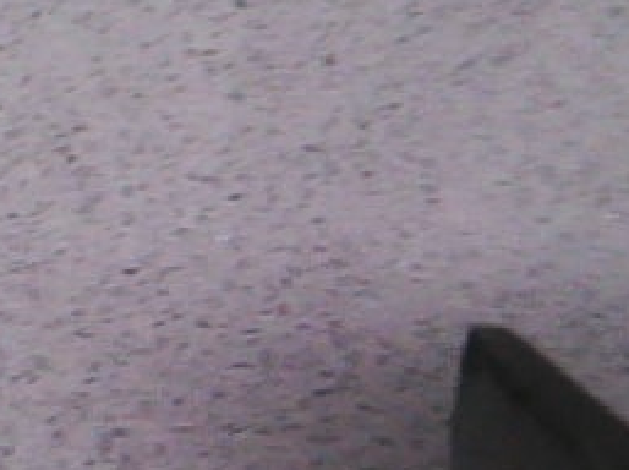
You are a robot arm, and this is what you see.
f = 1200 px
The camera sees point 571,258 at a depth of 29 cm.
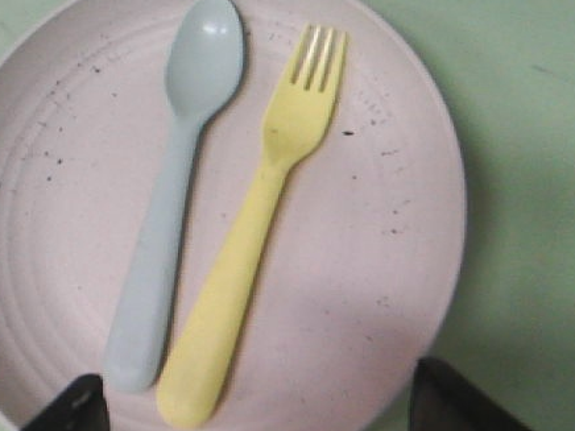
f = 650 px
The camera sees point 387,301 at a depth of 23 cm.
